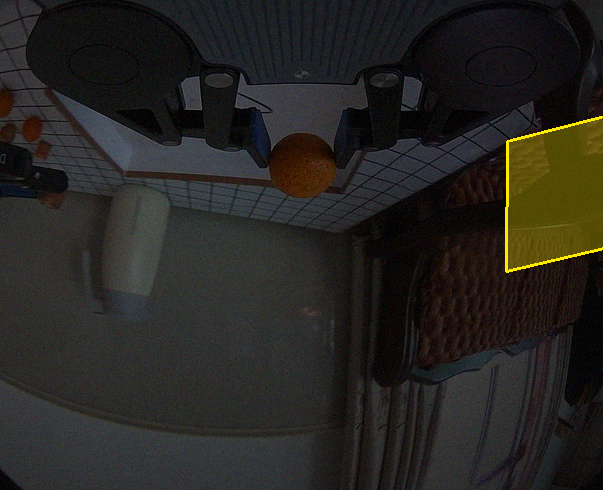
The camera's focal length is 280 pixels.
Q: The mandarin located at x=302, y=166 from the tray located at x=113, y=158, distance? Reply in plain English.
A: I get 33.0 cm.
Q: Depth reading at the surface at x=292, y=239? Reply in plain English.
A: About 75.0 cm from the camera.
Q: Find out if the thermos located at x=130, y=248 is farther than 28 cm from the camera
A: yes
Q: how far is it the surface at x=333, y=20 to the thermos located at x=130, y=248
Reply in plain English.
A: approx 55.4 cm
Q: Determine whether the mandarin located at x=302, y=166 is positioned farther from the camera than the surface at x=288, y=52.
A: yes
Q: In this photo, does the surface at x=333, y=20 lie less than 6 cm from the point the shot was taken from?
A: yes
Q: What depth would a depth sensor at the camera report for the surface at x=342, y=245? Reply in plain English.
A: I'd say 79.6 cm.
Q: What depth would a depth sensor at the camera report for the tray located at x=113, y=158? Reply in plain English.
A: 32.3 cm from the camera.
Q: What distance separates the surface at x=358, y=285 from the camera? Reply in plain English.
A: 73.4 cm, roughly.
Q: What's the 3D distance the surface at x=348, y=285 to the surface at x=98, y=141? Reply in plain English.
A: roughly 68.7 cm
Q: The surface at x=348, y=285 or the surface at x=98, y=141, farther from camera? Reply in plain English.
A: Probably the surface at x=348, y=285.
